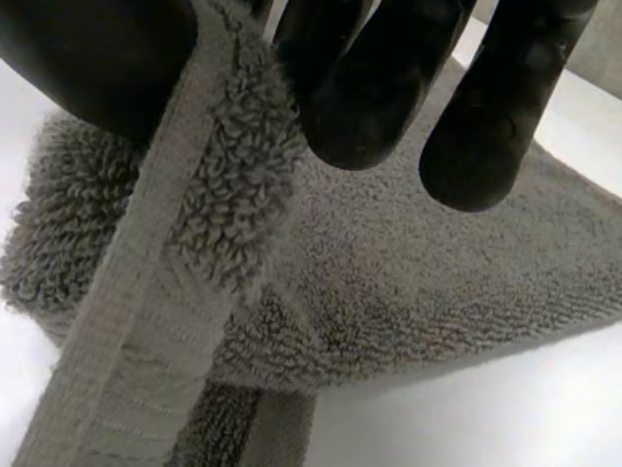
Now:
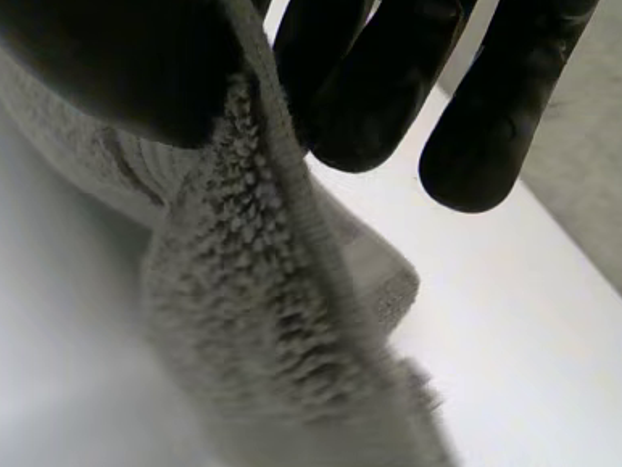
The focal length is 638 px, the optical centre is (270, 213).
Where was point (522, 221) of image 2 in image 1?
out of view
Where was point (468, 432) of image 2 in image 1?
out of view
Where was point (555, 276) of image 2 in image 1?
out of view
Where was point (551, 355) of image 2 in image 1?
out of view
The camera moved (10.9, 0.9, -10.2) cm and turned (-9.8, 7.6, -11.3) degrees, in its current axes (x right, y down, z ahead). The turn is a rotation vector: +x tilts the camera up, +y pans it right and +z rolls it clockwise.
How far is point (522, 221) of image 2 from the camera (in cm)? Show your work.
Match in image 1: out of view, so can't triangulate
Depth ≈ 64.3 cm
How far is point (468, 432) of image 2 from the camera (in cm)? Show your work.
Match in image 1: out of view, so can't triangulate
Depth ≈ 39.8 cm
